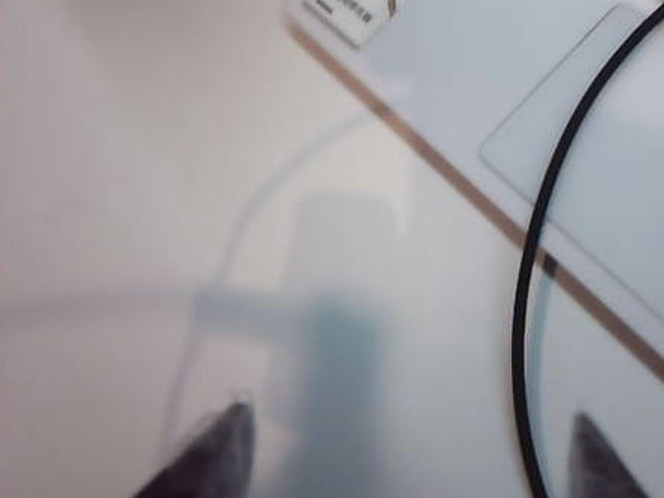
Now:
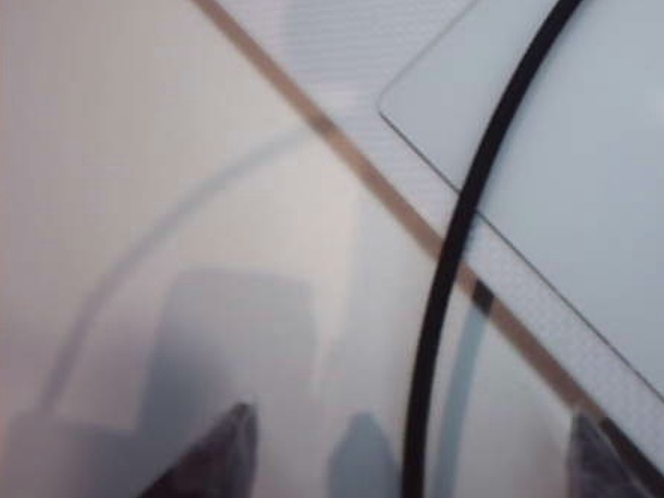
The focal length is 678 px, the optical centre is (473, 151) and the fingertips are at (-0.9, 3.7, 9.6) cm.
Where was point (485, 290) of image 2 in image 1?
[551, 260]
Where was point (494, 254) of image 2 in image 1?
[558, 240]
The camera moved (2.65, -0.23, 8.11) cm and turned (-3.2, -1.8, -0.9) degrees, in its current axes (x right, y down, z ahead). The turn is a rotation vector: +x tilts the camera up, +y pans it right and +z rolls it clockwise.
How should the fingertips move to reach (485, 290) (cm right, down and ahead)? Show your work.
In image 1: (551, 260)
Lens distortion: small
Without the rotation = (551, 260) rotated by (3.2, 1.8, 0.9) degrees = (571, 223)
Shift in x = 571 − 485 = 86 px
Pixels from centre = 571 − 473 = 98 px
Depth = (focal length × move right − pixels from centre × move ahead) / shift = (678 × 2.65 − 98 × 8.11) / 86 = (1796.7 − 794.78) / 86 = 1001.92 / 86 = 11.7 cm
Right of the camera = (x − centre x) × depth / focal length = (485 − 473) × 11.7 / 678 = 0.2 cm
Down from the camera = (y − centre y) × depth / focal length = (290 − 151) × 11.7 / 678 = 2.4 cm
From the fingertips = (right, down, depth) − fingertips = (0.2, 2.4, 11.7) − (-0.9, 3.7, 9.6) = (1.1, -1.3, 2.1) cm
Would closing now pinch that exact spot? no
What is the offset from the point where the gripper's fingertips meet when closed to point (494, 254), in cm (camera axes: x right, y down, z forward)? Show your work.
In image 1: (558, 240)
Lens distortion: small
Without the rotation = (558, 240) rotated by (3.2, 1.8, 0.9) degrees = (578, 204)
Shift in x = 578 − 494 = 84 px
Pixels from centre = 578 − 473 = 105 px
Depth = (focal length × move right − pixels from centre × move ahead) / shift = (678 × 2.65 − 105 × 8.11) / 84 = (1796.7 − 851.55) / 84 = 945.15 / 84 = 11.3 cm
Right of the camera = (x − centre x) × depth / focal length = (494 − 473) × 11.3 / 678 = 0.4 cm
Down from the camera = (y − centre y) × depth / focal length = (254 − 151) × 11.3 / 678 = 1.7 cm
From the fingertips = (right, down, depth) − fingertips = (0.4, 1.7, 11.3) − (-0.9, 3.7, 9.6) = (1.3, -2.0, 1.7) cm
Would closing now pinch that exact spot? no
